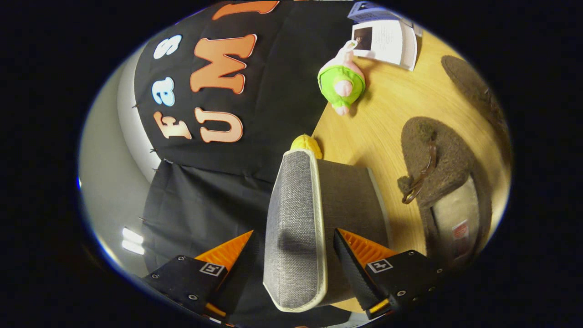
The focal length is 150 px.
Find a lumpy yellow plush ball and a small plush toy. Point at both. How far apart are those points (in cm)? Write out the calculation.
Lumpy yellow plush ball: pixel (304, 142), depth ~ 50.1 cm
Small plush toy: pixel (340, 76), depth ~ 23.7 cm
Gap across the image ~ 12.8 cm
Depth gap = 50.1 - 23.7 = 26.4 cm
Total distance = sqrt(gap across the image**2 + depth gap**2) = sqrt(12.8**2 + 26.4**2) = 29.3 cm
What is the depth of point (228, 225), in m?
0.904
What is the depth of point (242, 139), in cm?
84.0
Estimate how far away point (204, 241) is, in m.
0.795
